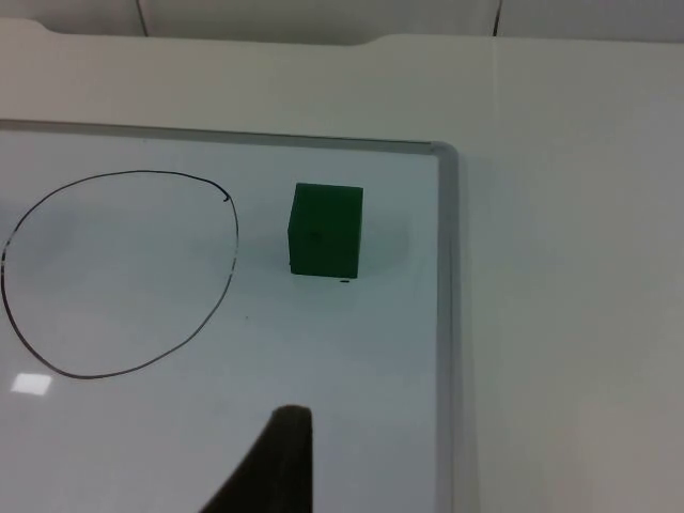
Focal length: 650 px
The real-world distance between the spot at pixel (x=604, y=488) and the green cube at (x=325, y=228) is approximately 238 millimetres.
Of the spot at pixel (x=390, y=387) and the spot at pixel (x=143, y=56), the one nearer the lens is the spot at pixel (x=390, y=387).
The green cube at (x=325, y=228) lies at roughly 453 millimetres from the camera.
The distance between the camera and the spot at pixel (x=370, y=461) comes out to 393 millimetres.
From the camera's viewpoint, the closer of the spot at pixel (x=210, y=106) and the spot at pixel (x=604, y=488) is the spot at pixel (x=604, y=488).
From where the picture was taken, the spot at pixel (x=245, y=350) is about 447 millimetres away.
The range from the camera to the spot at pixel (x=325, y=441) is 402 millimetres.
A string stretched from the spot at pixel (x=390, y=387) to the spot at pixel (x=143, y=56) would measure 481 millimetres.
